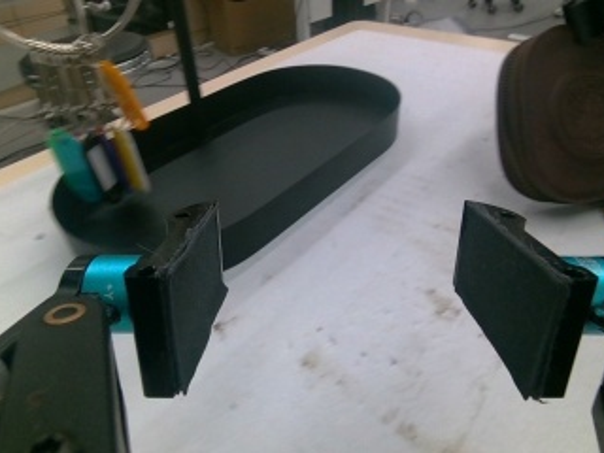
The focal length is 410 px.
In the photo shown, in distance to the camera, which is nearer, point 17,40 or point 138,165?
point 17,40

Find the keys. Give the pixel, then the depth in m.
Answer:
[97, 142], 0.256 m

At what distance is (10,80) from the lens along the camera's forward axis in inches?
58.08

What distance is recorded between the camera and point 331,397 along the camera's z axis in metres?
0.179

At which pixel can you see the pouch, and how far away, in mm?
[570,123], 244 mm

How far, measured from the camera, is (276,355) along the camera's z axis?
0.197 m

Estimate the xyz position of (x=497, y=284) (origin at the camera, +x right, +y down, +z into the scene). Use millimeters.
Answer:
(44, 13, 91)

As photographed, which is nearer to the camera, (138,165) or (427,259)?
(427,259)

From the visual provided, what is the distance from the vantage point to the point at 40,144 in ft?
5.721

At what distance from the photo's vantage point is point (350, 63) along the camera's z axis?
1.634 feet

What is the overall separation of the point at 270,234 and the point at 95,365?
0.199 metres

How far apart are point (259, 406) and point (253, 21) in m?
2.599

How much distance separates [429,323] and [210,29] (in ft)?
9.199

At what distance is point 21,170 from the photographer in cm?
35.2

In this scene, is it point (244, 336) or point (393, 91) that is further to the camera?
point (393, 91)

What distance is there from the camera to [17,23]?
4.697 feet

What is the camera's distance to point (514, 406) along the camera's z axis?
0.562 ft

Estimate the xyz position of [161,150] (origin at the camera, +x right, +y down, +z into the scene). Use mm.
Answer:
(-116, -63, 340)

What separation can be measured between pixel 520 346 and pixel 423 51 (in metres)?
0.514
